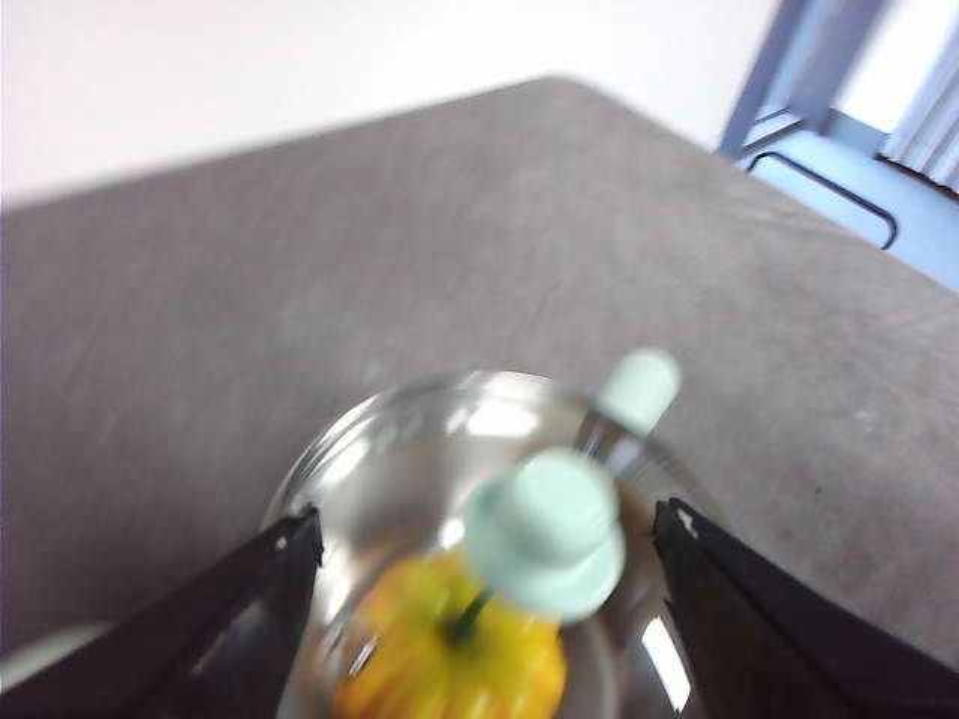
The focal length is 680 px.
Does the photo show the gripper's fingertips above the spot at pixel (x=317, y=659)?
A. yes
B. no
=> A
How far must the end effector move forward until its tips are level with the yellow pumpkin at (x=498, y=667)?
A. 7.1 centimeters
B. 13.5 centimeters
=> A
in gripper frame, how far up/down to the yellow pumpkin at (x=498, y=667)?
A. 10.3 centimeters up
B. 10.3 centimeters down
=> B
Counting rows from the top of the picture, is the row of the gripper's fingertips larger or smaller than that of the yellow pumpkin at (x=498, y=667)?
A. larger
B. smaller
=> B
